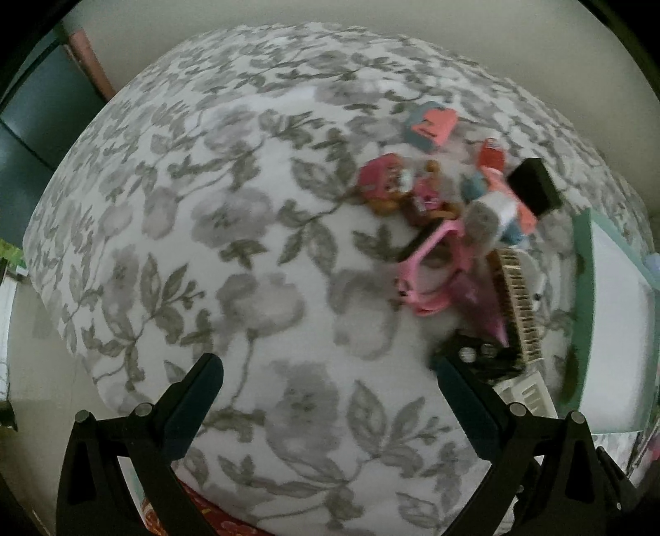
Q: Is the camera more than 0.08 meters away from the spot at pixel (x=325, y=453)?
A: yes
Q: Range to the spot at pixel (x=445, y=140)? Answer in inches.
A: about 8.1 inches
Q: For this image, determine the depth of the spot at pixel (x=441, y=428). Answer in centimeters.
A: about 14.5 centimeters
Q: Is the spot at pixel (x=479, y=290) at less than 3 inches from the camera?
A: no
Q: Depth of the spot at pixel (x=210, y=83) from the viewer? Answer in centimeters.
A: about 25.2 centimeters
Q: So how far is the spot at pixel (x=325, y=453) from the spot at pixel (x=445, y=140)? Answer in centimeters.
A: about 29.1 centimeters
